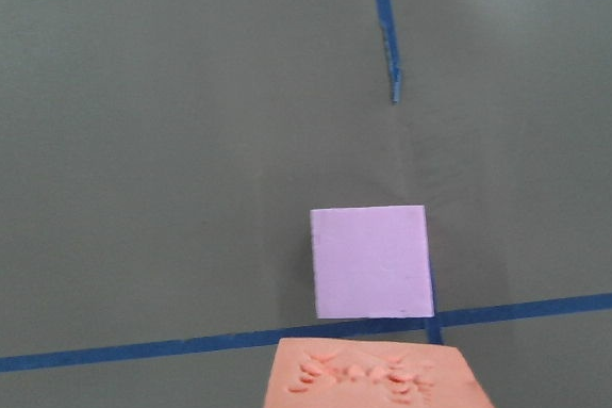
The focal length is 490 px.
When the orange block located at <404, 382> is moved to the pale pink block located at <371, 257>, is the motion up or down in the image?
Answer: Up.
Identify the direction, left or right, in which the orange block located at <404, 382> must move to be horizontally centred in the picture.
Answer: Left.
Which way does the orange block located at <404, 382> need to move relative to the camera to reach the pale pink block located at <371, 257>, farther or closer?
Answer: Farther.
Check this for me: is the pale pink block located at <371, 257> wider than 6 inches? Yes or no?
Answer: No.
